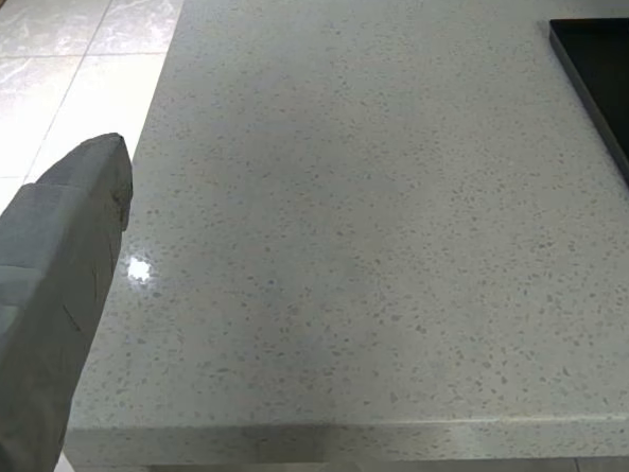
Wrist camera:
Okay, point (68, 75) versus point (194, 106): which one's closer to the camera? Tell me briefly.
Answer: I'd say point (194, 106).
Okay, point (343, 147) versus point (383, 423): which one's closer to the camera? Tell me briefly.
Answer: I'd say point (383, 423).
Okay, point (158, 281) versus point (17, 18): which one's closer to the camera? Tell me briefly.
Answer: I'd say point (158, 281).
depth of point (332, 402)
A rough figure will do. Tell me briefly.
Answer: 357 mm, roughly.
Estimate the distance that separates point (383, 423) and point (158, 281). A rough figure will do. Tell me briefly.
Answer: Approximately 164 mm.
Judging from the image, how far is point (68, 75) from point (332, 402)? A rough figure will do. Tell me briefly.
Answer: About 2011 mm apart.
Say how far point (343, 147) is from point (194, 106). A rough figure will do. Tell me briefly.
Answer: That's roughly 130 mm.
